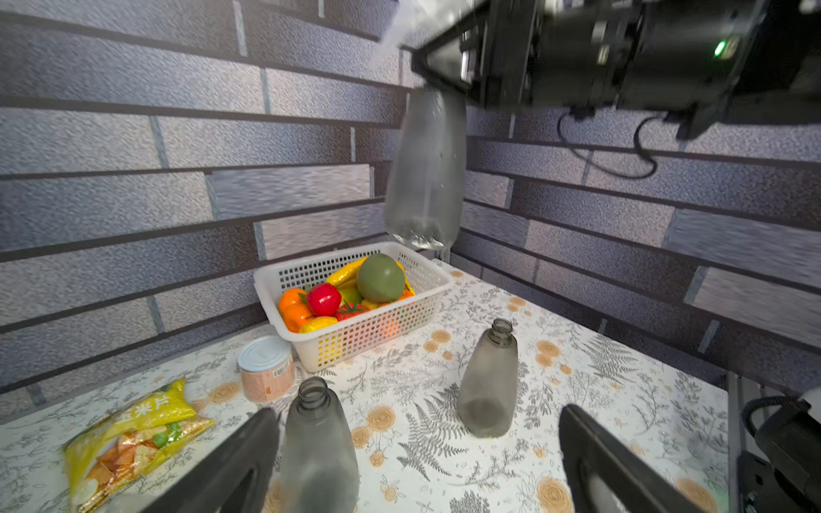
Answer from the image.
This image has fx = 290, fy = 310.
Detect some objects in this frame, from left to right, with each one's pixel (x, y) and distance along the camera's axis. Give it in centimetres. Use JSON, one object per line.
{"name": "yellow snack bag", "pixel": [127, 444], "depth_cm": 32.8}
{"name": "pink tin can", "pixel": [266, 365], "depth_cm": 42.4}
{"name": "orange fruit", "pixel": [291, 296], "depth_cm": 57.6}
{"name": "orange fruit", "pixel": [295, 315], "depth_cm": 53.6}
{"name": "white plastic basket", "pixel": [317, 350], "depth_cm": 45.5}
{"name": "red tomato", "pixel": [323, 299], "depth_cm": 51.7}
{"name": "red tomato", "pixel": [347, 310], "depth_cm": 54.5}
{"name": "yellow banana", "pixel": [349, 272], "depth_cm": 62.1}
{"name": "green round fruit", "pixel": [350, 294], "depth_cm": 60.3}
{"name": "green round fruit", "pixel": [380, 279], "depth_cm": 55.0}

